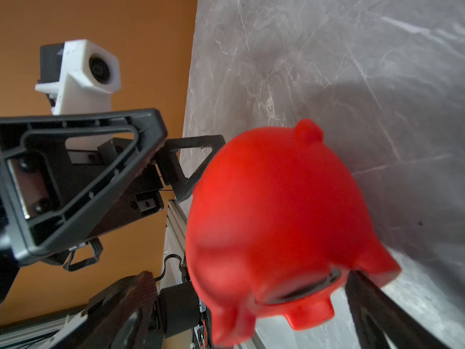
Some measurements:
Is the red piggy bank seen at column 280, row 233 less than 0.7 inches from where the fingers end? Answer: No
